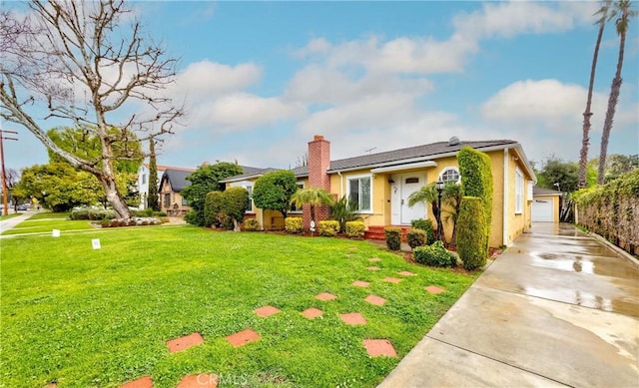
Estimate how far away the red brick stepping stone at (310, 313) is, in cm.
344.9
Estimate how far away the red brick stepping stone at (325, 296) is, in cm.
402.0
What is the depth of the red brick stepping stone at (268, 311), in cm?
348.4
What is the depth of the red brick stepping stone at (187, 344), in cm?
269.1
